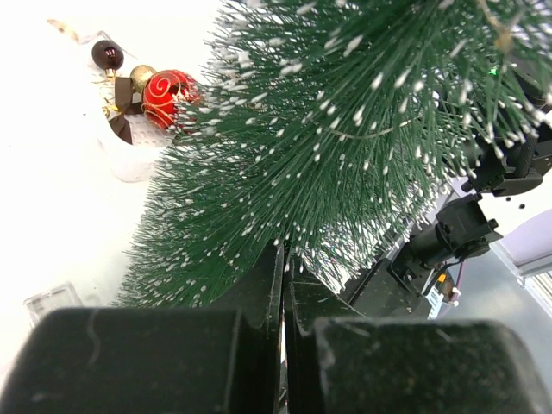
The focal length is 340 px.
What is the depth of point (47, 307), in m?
0.288
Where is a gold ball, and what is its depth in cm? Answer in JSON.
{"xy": [142, 72], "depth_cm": 42.6}
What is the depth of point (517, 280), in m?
0.785
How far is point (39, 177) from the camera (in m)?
0.335
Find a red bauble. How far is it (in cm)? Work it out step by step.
Location: (167, 86)
Edge pixels: (145, 114), (189, 76)
Size in the image = √((189 - 145)² + (114 - 76)²) = 58 px
Physical size ≈ 7.3 cm
Distance = focal length × physical size / size in the image = 340 × 7.3 / 58 = 42.8 cm
